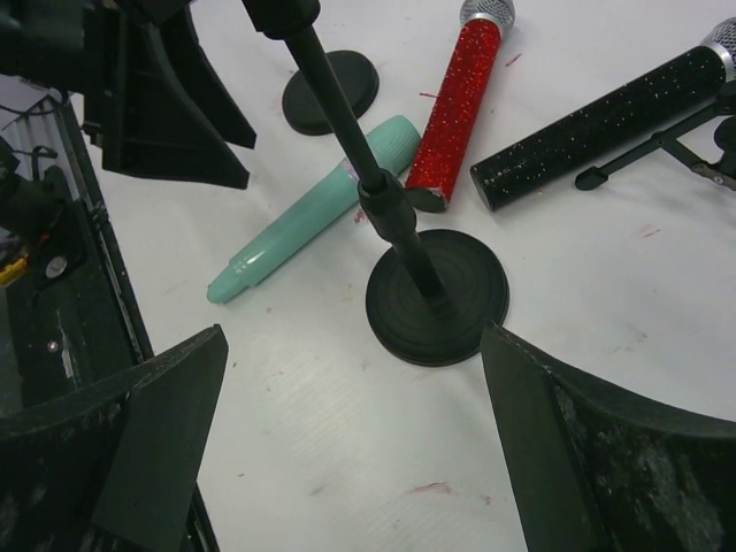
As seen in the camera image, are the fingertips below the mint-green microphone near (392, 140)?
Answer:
Yep.
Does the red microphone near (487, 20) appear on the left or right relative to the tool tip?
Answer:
Right.
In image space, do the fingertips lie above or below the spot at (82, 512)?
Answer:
Above.
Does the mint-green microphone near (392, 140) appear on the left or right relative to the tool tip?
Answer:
Right.
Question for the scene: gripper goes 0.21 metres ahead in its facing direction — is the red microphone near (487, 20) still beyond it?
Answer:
Yep.
